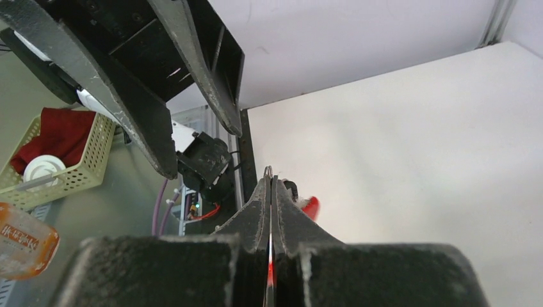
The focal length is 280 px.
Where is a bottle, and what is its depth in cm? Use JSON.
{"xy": [29, 238], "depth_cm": 50.3}
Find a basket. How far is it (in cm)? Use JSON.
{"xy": [82, 176], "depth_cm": 61.8}
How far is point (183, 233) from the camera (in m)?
0.525
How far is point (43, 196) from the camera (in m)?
0.633
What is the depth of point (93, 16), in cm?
15.2
